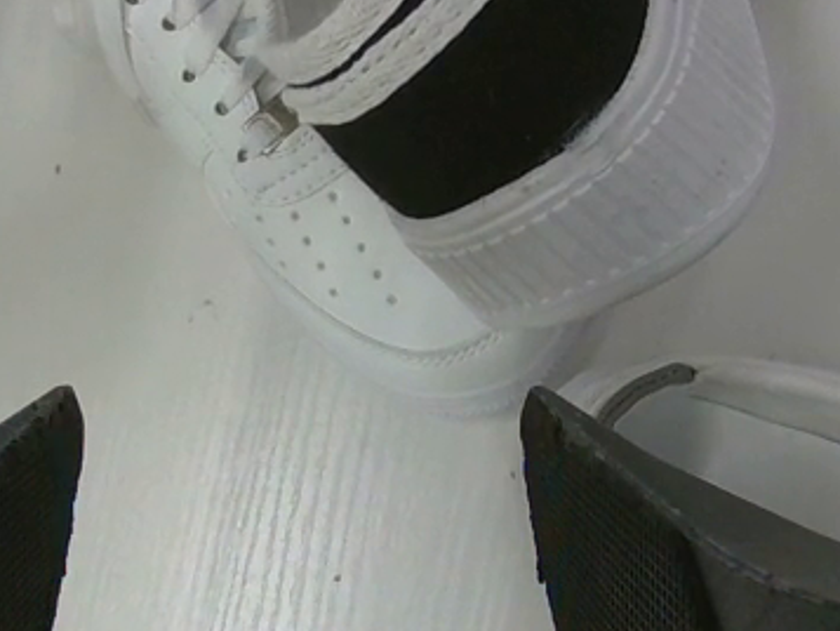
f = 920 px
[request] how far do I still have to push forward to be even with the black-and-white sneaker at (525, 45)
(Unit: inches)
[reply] 1.9 in
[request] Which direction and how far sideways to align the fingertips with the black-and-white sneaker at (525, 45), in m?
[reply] 0.038 m right
